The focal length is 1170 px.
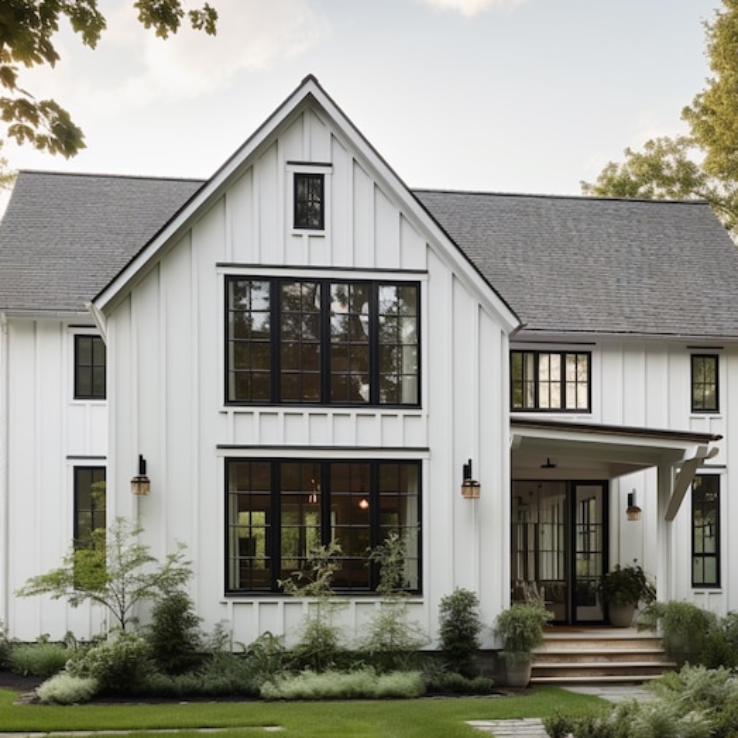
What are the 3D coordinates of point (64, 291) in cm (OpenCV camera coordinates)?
(-511, -130, 1955)

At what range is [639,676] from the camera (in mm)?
16352

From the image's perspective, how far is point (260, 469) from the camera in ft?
52.6

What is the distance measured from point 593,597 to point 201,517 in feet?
24.6

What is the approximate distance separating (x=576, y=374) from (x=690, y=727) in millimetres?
11189

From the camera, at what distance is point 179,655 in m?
15.1

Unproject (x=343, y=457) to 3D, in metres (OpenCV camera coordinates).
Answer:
(-0.35, 1.23, 16.12)

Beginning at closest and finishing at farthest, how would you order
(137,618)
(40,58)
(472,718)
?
(40,58) → (472,718) → (137,618)

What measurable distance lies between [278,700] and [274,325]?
5.14 meters

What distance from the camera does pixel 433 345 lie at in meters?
16.5

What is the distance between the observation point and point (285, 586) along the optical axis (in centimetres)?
1566

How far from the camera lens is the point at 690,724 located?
9.47 meters

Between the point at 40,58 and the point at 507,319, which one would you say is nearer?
the point at 40,58

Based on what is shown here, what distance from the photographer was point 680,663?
16728mm

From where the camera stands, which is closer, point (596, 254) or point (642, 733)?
point (642, 733)

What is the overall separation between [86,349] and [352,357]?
541 centimetres

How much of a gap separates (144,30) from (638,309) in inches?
534

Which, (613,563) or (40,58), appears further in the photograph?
(613,563)

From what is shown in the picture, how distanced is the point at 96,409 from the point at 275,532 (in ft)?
16.0

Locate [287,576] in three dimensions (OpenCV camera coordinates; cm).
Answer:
(-112, 284, 1588)

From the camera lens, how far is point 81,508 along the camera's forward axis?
62.6 ft

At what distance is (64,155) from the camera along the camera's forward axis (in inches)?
319

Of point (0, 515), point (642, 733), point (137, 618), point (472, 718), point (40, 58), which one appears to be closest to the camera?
point (40, 58)
